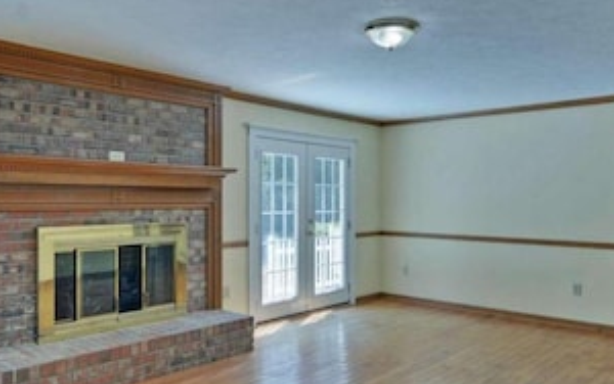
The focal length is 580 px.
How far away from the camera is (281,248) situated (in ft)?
20.7

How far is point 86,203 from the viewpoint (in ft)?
14.8

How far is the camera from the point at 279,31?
3.68 meters

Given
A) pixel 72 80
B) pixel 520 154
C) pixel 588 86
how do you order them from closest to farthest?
1. pixel 72 80
2. pixel 588 86
3. pixel 520 154

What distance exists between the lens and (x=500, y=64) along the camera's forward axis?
4.46 meters

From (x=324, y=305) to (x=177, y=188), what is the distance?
8.43 feet

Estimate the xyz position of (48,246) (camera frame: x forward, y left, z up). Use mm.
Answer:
(4255, 1900, -400)

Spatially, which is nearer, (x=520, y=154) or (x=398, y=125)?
(x=520, y=154)

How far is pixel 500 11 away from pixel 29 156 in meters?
3.22

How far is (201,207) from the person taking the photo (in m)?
5.39

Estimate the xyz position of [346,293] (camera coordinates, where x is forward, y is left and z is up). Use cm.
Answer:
(715, -50, -126)

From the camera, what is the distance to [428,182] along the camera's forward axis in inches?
284

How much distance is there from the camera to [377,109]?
6577 millimetres

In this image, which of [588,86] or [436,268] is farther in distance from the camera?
[436,268]

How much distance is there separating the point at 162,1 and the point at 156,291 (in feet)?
8.89

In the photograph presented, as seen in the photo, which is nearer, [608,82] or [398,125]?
[608,82]

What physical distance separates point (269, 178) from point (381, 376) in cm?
261

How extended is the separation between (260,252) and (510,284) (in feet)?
9.35

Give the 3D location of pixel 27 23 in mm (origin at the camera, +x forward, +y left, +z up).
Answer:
(3577, 1715, 1037)

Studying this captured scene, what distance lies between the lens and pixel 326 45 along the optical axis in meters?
3.99

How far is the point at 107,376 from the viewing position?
403 centimetres

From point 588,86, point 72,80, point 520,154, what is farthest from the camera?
point 520,154

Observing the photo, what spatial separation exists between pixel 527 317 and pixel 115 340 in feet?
14.3
